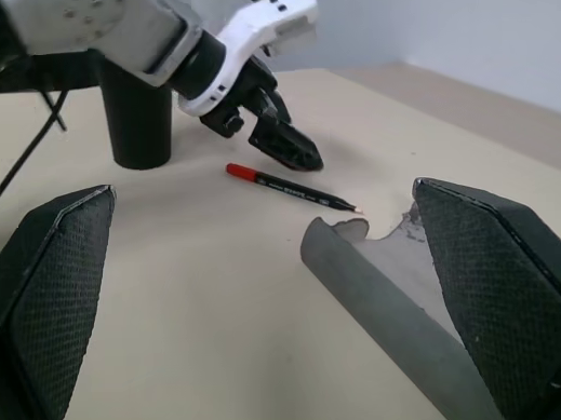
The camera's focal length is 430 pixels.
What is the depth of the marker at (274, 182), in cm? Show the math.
Physical size ≈ 12.4 cm
Opposite edges: (225, 167), (356, 209)
Size in pixels = √((356 - 225)² + (209 - 167)²) = 138 px
Depth = focal length × physical size / size in pixels = 430 × 12.4 / 138 = 38.6 cm
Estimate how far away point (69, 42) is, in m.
0.246
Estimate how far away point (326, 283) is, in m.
0.270
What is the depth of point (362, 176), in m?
0.401
